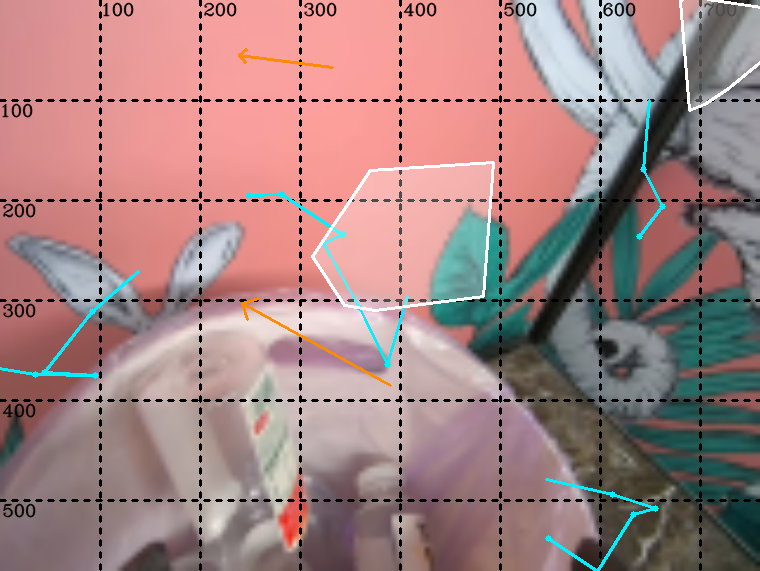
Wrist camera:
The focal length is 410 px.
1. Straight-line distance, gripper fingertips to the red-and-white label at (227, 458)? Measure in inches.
5.5
